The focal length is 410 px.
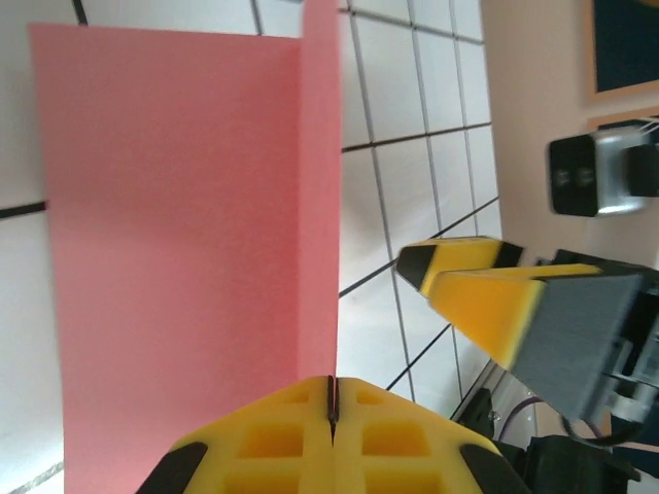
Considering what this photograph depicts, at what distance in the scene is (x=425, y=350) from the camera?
0.398m

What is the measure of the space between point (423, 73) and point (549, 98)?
254 millimetres

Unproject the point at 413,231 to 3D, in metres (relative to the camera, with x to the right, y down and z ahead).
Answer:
(0.080, -0.017, 0.378)

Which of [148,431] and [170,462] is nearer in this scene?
[170,462]

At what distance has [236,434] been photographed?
0.067m

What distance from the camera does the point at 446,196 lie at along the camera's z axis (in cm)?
43.4

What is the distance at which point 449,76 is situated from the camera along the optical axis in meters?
0.441

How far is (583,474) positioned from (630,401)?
252 millimetres

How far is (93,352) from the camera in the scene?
168mm

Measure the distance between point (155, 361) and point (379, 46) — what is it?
293 millimetres

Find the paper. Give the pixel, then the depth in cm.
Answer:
[174,226], 18.3 cm

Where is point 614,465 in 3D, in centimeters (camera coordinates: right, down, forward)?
(25.0, 18.9, 35.3)

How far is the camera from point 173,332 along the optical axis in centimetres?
18.5

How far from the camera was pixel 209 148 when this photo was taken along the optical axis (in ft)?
0.622

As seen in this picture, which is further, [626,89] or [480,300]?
[626,89]

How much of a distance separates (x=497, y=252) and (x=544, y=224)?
0.417 metres

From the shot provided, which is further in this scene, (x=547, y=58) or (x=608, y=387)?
(x=547, y=58)

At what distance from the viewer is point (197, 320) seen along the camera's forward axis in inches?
7.47
